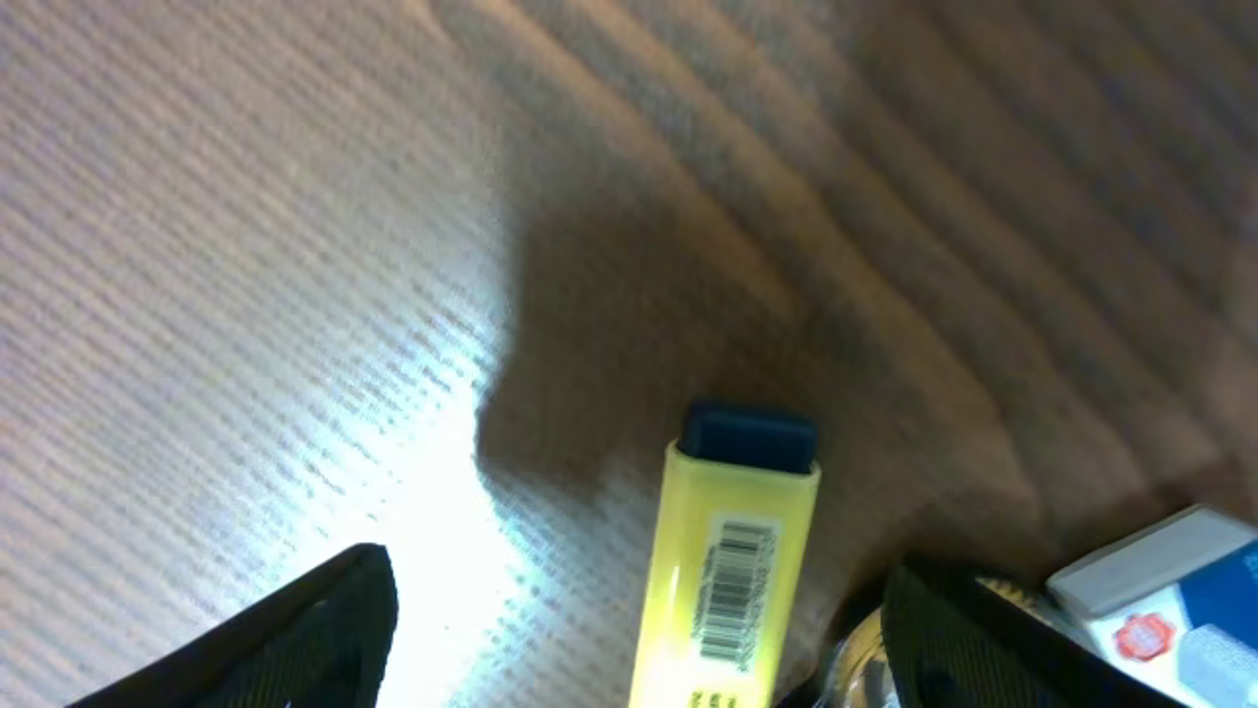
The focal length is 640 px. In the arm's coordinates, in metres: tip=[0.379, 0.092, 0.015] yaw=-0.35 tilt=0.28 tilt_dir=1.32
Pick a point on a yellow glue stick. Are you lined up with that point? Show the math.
Yellow glue stick: at (738, 579)
Spot straight below the gripper: (632, 508)
Gap right in the picture: about 0.018 m
Gap up in the picture: about -0.005 m
Picture right, in the arm's axes = (cos(yaw), sin(yaw)) = (cos(-0.35), sin(-0.35)) = (0.939, -0.343)
Picture up, in the arm's axes = (-sin(yaw), cos(yaw)) = (0.343, 0.939)
Move = gap right * picture right + gap up * picture up = 0.018 * (0.939, -0.343) + (-0.005) * (0.343, 0.939) = (0.015, -0.011) m
Target = tip + move = (0.379, 0.092) + (0.015, -0.011) = (0.394, 0.081) m
Length of the move = sqrt(0.015^2 + (-0.011)^2) = 0.019 m
Lined up (within 0.02 m)? 0.019 < 0.02, so yes
